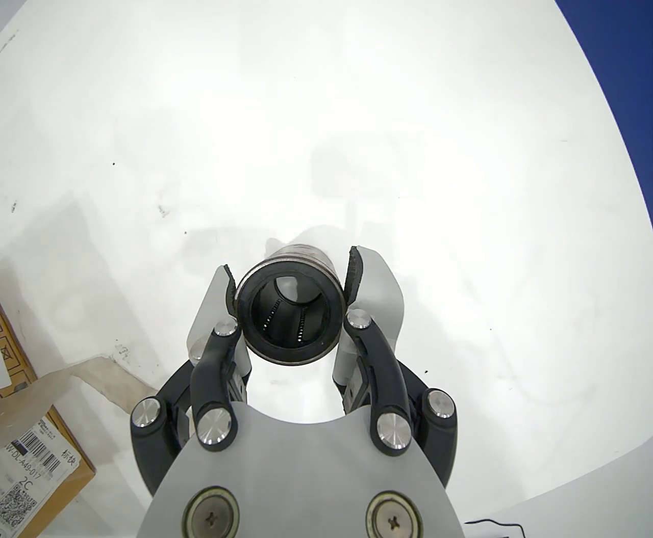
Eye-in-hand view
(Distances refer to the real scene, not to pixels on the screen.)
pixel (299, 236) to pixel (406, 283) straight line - 31.8 cm
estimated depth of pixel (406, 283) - 66.0 cm
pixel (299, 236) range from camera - 64.7 cm
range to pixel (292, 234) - 64.8 cm
